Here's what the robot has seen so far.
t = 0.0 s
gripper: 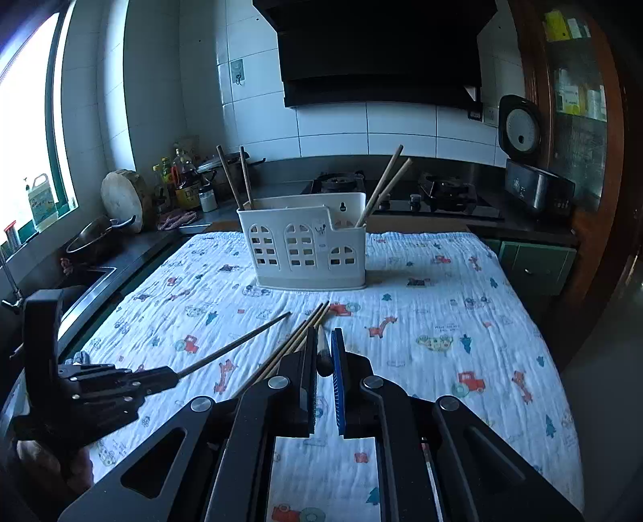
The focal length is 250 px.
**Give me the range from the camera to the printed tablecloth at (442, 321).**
The depth is 31.5 cm.

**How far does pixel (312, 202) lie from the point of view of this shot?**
I'd say 38.8 cm.

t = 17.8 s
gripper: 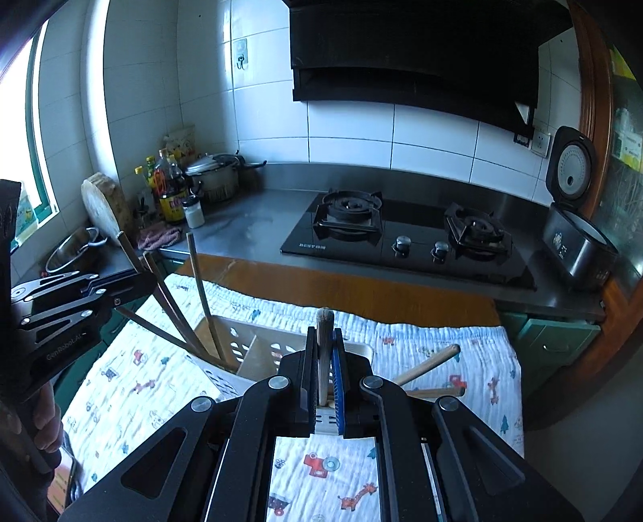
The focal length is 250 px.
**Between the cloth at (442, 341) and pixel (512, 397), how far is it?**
approx 17.5 cm

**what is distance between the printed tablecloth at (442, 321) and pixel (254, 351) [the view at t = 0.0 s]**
The distance is about 26.1 cm.

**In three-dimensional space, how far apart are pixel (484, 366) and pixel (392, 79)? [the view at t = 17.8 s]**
It comes to 85.7 cm.

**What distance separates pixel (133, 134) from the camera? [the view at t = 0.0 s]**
About 73.8 cm.

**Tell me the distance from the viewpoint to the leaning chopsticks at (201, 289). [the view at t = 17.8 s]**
That's 25.2 cm.

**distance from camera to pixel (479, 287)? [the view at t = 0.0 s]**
Depth: 37.1 cm.

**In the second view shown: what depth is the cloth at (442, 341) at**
The cloth at (442, 341) sits about 39.0 cm away.

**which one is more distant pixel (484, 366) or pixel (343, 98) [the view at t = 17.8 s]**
Pixel (343, 98), by depth.

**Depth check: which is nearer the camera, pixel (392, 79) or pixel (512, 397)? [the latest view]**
The nearer one is pixel (512, 397).

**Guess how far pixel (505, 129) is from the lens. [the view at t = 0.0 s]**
About 68.6 cm from the camera.

